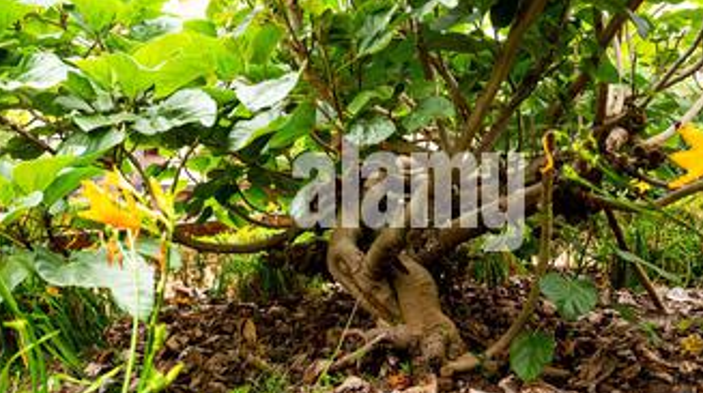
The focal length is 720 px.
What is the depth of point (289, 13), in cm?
169.9
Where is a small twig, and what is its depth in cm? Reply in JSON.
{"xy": [635, 265], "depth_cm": 259.3}
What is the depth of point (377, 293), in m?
2.270
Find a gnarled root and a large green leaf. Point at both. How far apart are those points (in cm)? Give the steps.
Gnarled root: pixel (394, 303), depth: about 226.8 cm
Large green leaf: pixel (104, 275), depth: about 145.3 cm
Gap in the image plane: about 58.8 cm
Depth gap = 226.8 - 145.3 = 81.5 cm
Distance = sqrt(gap in the image plane^2 + depth gap^2) = sqrt(58.8^2 + 81.5^2) = 100.5 cm
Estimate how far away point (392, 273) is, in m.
2.331
